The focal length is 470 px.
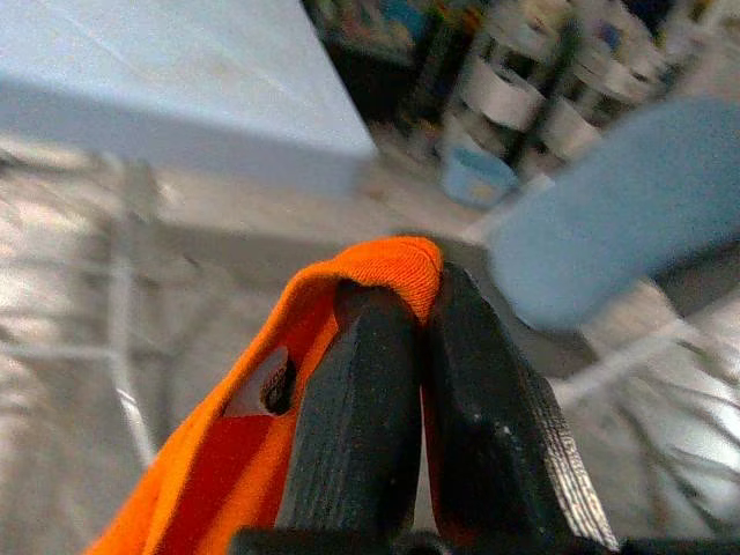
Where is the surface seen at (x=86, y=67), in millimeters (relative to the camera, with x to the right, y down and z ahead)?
(-191, -139, 315)

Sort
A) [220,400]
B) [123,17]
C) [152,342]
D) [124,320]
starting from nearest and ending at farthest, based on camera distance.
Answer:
1. [220,400]
2. [123,17]
3. [124,320]
4. [152,342]

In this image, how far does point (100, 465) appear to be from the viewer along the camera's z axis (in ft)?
2.608

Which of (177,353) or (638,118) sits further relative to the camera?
(177,353)

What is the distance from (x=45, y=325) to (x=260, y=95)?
83.4 cm

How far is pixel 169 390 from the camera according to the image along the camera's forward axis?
92.5 cm

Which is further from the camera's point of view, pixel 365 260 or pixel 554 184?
pixel 554 184

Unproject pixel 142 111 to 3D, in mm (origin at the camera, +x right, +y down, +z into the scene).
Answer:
(-147, -105, 302)

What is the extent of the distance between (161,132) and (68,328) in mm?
823

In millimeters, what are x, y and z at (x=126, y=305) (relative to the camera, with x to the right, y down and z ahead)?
(-413, 55, 793)

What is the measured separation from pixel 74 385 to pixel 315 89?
0.766m

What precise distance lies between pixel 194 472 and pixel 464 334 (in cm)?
5.4

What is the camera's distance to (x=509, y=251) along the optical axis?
86.9cm

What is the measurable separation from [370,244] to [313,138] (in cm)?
28.1

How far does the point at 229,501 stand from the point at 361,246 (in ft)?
0.179

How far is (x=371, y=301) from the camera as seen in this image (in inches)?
3.06

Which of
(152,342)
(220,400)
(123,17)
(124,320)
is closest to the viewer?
(220,400)

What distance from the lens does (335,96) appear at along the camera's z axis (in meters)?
0.446

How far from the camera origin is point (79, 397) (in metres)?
0.862

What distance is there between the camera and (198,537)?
84 mm

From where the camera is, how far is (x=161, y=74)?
1.136ft

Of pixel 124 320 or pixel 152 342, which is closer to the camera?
pixel 124 320

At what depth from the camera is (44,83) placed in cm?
28.1
